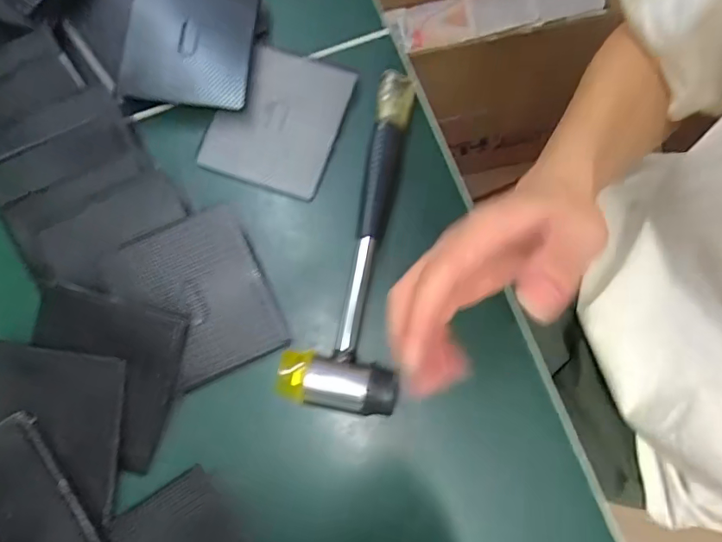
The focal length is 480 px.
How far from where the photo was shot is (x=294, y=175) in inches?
14.70

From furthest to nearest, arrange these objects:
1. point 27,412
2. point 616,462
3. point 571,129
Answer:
point 616,462 → point 571,129 → point 27,412

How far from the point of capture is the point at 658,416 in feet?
1.279

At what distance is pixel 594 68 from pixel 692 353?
23.7 centimetres

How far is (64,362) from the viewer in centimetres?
31.9

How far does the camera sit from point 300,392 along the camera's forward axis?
316mm

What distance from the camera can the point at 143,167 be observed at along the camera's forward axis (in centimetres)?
35.0

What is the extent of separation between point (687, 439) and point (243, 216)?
37.0 centimetres

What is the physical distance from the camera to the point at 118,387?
320 mm

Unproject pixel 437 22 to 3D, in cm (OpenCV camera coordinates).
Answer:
(13.3, -43.5, 84.3)

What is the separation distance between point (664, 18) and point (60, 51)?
44.0 centimetres

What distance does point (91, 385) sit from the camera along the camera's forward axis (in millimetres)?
319

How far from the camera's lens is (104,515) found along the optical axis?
0.313 m

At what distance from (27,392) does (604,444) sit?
473 millimetres

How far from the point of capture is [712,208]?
34.0 cm

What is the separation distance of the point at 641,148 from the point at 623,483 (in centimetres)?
32.4

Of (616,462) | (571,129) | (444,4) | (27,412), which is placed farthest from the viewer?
(444,4)

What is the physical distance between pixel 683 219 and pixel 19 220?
48.7 cm

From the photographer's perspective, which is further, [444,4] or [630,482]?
[444,4]

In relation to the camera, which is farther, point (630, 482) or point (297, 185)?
point (630, 482)

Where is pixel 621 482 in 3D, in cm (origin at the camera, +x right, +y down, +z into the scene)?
(25.5, 20.6, 47.2)

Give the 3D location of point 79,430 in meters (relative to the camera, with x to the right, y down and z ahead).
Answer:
(-0.185, 0.105, 0.318)

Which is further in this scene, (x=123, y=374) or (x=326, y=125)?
(x=326, y=125)
